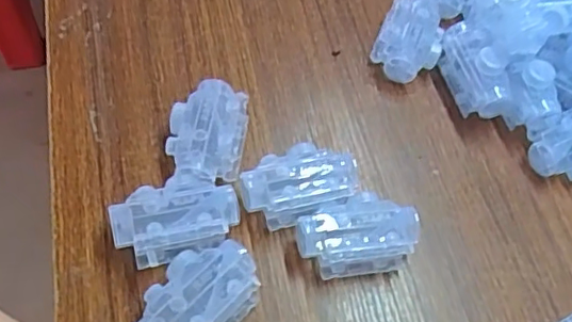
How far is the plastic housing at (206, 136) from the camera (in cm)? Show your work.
Edge pixels: (212, 78), (212, 181)
Actual size ≈ 6.3 cm
Size in pixels = 181 - 78 = 103 px
Focal length ≈ 610 px
Depth = focal length · actual size / size in pixels = 610 · 6.3 / 103 = 37.3 cm
